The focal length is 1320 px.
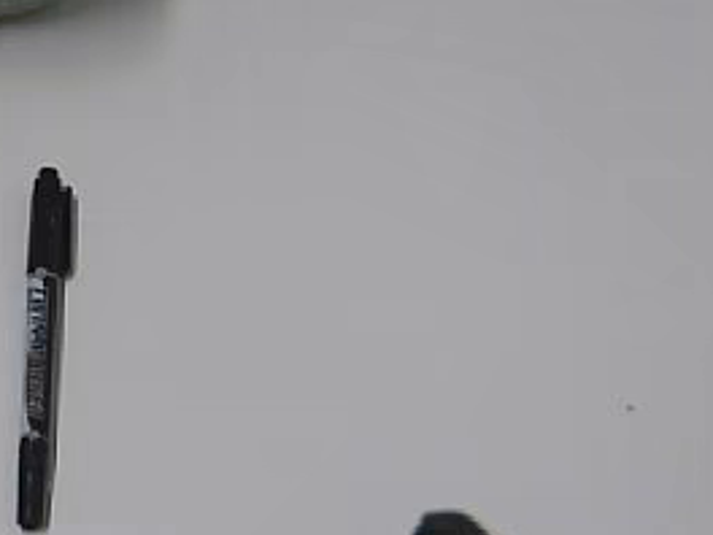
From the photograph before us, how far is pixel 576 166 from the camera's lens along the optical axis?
0.49 m

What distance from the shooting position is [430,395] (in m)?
0.41

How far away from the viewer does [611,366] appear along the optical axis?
43.0 cm

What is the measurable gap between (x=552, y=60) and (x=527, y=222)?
8.7 cm

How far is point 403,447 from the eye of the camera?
400 mm

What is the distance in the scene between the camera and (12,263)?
1.410 feet

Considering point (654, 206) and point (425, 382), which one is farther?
point (654, 206)

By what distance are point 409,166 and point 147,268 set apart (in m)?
0.10

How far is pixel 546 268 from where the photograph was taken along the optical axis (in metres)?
0.45

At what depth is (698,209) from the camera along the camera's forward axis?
480 millimetres

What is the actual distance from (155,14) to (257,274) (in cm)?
13.8

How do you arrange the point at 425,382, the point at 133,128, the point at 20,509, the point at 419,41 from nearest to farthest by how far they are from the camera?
the point at 20,509 → the point at 425,382 → the point at 133,128 → the point at 419,41

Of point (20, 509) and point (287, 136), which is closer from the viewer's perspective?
point (20, 509)

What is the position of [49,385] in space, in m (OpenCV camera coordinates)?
(-0.092, 0.035, 0.393)

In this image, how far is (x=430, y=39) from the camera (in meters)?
0.53

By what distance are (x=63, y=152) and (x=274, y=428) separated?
138mm

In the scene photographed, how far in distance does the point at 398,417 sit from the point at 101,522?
9.7 centimetres

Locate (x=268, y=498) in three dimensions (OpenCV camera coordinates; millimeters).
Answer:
(-25, 67, 382)

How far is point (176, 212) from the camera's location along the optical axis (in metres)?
0.45

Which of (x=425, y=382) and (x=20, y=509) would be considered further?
(x=425, y=382)

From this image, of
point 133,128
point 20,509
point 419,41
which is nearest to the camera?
point 20,509

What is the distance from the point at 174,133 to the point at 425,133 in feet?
0.30

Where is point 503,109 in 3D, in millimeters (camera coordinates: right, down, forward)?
(53, -58, 505)
